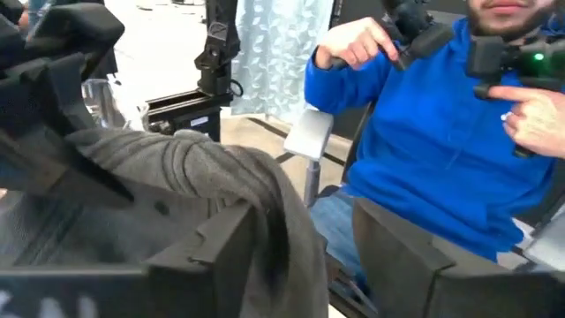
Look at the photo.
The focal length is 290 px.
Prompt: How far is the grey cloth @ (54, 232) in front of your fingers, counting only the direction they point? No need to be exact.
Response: 4 cm from the fingertips.

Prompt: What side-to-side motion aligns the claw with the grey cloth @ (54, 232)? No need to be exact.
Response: About 14 cm left.

